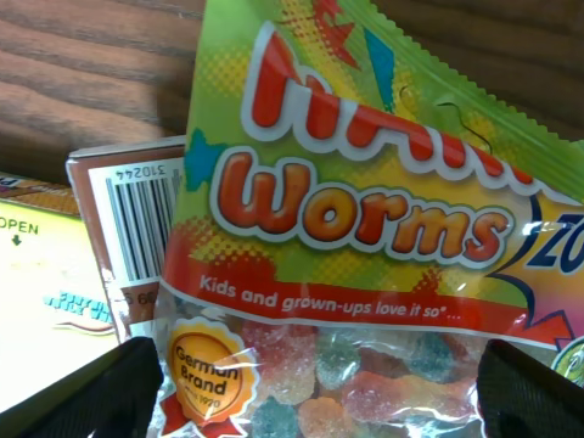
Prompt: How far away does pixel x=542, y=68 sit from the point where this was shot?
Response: around 115 mm

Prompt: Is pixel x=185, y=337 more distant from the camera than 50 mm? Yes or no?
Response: yes

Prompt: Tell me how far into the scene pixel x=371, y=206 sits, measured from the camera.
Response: around 85 mm

